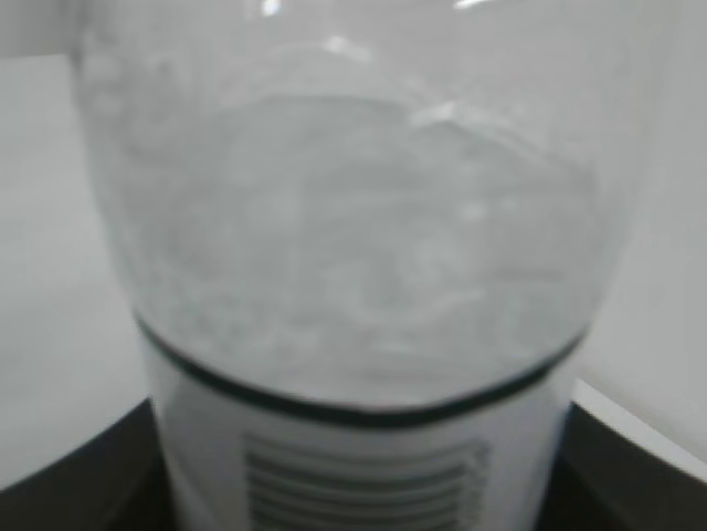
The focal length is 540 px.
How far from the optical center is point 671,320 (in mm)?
403

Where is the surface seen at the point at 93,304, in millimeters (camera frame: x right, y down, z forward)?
(-210, 47, 438)

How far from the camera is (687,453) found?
42.4 centimetres

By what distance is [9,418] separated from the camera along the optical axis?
13.55 inches

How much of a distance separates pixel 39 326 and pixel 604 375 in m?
0.450

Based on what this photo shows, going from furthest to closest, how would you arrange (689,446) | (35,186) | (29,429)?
(35,186) > (689,446) > (29,429)

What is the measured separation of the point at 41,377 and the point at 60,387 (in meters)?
0.016

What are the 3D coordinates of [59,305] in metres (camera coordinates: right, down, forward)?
(-0.234, 0.047, 0.431)

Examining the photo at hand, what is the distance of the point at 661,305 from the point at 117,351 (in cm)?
40.3

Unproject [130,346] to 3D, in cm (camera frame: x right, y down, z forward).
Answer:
(-16.9, 7.6, 40.9)

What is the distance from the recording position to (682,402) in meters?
0.417

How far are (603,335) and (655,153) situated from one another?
0.153 m

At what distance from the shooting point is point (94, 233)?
1.686ft

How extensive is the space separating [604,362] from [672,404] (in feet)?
0.180

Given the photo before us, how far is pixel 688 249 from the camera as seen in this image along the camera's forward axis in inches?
14.93

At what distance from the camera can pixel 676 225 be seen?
14.94 inches

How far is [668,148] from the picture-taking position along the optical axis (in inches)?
14.47

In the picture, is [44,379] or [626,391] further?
[626,391]

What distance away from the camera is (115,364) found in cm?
39.3

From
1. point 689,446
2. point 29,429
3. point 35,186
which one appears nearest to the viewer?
point 29,429
